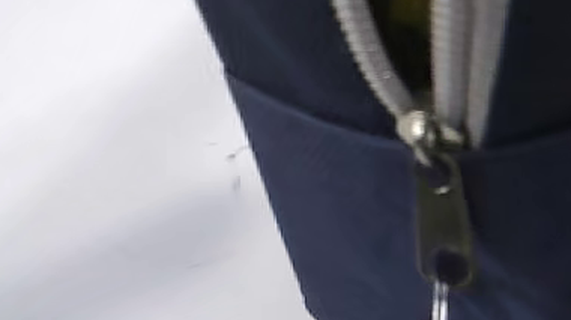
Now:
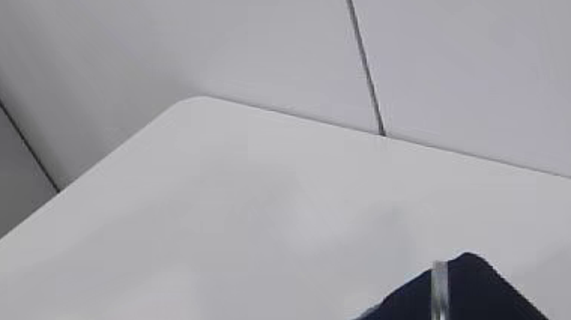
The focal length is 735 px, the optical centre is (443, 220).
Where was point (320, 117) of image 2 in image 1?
out of view
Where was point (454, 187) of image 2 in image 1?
out of view
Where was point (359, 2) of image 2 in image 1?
out of view
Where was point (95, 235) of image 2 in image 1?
out of view
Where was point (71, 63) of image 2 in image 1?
out of view
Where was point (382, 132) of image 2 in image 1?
out of view
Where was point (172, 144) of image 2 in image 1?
out of view
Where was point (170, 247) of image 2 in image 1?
out of view
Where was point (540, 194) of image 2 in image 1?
out of view
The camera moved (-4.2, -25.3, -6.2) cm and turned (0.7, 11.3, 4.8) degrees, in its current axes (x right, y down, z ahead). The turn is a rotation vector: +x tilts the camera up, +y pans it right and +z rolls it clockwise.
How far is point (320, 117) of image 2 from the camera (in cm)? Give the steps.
Same point in image 1: out of view, so can't triangulate
Depth ≈ 67.6 cm
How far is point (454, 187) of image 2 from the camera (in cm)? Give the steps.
Same point in image 1: out of view, so can't triangulate
Depth ≈ 58.4 cm
